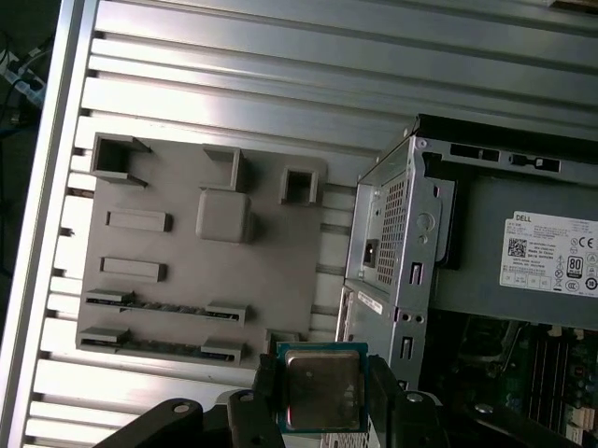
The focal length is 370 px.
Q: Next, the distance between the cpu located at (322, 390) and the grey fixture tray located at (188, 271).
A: ~23.6 cm
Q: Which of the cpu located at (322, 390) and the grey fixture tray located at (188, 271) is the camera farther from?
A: The grey fixture tray
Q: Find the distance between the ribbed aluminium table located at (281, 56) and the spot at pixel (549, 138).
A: ~26.2 cm
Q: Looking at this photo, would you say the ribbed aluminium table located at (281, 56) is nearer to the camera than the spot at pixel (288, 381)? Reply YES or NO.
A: NO
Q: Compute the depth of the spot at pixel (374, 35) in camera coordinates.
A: ~37.2 cm
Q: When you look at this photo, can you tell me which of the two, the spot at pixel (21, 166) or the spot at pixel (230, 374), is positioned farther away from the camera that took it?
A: The spot at pixel (21, 166)
